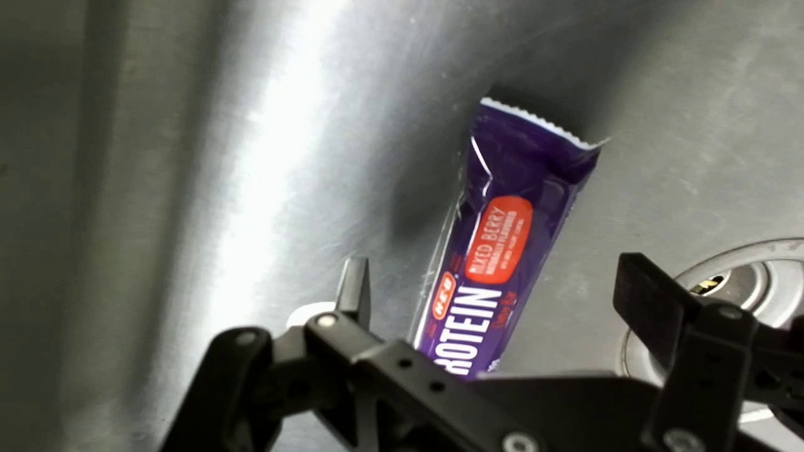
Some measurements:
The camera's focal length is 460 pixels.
[request] The red label at column 504, row 228 is how far from the camera? Round it. Reply in plain English.
[reply] Roughly 16 centimetres.
[request] How far away does the round metal drain at column 752, row 277 sit from the point where this was shot? Round it. Reply in plain English.
[reply] 21 centimetres from the camera.
[request] For my lab report, what is the width of the red label at column 504, row 228? Round it. Reply in plain English.
[reply] About 2 centimetres.
